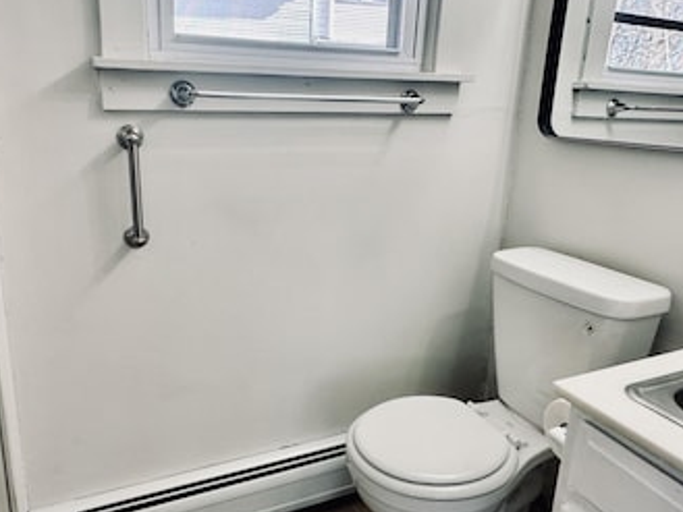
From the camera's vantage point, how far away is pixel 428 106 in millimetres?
1462

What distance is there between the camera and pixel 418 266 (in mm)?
1623

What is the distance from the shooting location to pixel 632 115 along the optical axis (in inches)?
54.0

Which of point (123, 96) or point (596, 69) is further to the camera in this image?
point (596, 69)

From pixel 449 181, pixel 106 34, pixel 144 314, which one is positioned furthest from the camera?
pixel 449 181

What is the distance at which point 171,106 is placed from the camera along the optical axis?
116cm

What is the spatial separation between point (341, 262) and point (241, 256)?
29 centimetres

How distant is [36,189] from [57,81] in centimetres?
23

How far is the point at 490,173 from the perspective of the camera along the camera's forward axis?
1650 millimetres

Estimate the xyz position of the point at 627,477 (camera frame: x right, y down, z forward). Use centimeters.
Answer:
(42, 33, 86)

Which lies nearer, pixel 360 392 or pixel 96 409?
pixel 96 409

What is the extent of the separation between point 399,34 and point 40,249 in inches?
41.1

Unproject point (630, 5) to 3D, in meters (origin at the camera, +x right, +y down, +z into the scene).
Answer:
(0.69, -0.61, 1.34)

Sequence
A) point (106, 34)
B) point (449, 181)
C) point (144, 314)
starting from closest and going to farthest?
point (106, 34) < point (144, 314) < point (449, 181)

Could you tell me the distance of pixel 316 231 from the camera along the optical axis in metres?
1.44

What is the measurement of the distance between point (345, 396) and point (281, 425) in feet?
0.69

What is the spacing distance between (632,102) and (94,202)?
1307 mm

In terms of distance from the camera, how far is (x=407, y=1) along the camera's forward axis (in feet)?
4.61

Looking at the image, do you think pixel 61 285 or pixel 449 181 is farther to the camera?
pixel 449 181

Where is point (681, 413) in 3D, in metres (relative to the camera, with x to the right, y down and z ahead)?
(0.51, 0.24, 0.87)

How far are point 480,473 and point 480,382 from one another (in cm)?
69

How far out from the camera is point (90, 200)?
116 centimetres

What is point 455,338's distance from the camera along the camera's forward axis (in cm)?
176
